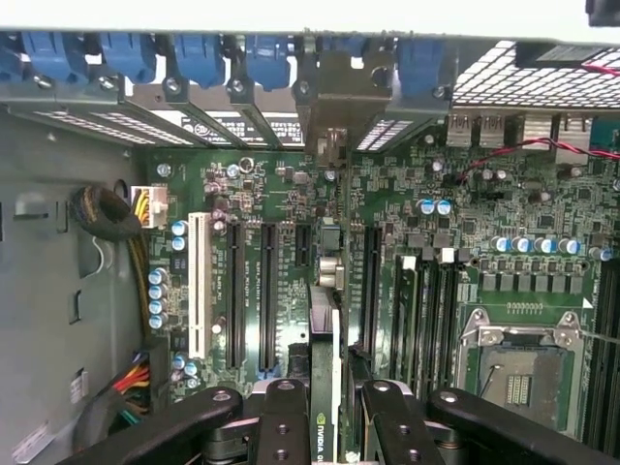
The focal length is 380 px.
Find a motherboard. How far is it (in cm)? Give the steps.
Pixel: (461, 275)
Opposite edges: (150, 255), (609, 297)
Span in pixels = √((609 - 150)² + (297 - 255)²) = 461 px
Physical span ≈ 27.7 cm
Distance = focal length · physical span / span in pixels = 380 · 27.7 / 461 = 22.8 cm
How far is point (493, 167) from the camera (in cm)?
22.2
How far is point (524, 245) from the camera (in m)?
0.218
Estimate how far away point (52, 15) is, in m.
0.075
